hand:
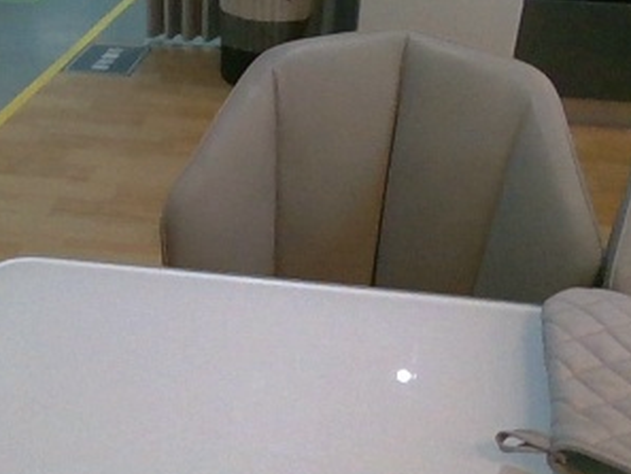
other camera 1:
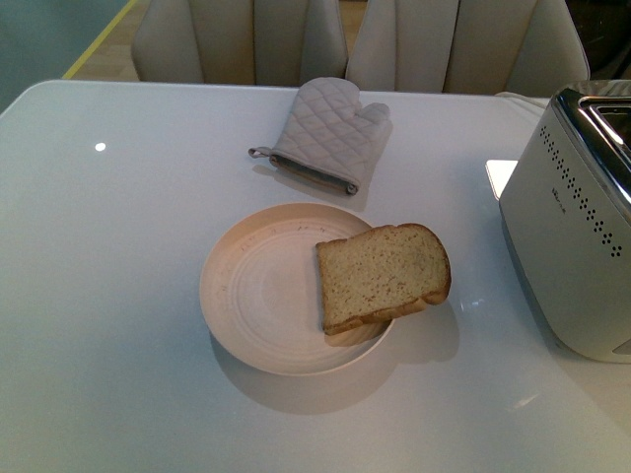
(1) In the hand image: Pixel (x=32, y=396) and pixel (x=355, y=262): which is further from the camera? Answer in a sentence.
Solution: Pixel (x=355, y=262) is farther.
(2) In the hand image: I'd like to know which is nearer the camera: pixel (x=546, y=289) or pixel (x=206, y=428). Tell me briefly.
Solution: Closer: pixel (x=206, y=428)
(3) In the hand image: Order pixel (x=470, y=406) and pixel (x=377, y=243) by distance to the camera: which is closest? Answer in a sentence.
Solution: Pixel (x=470, y=406) is in front.
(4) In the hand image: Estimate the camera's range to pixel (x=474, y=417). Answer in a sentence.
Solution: It's 0.646 m away.
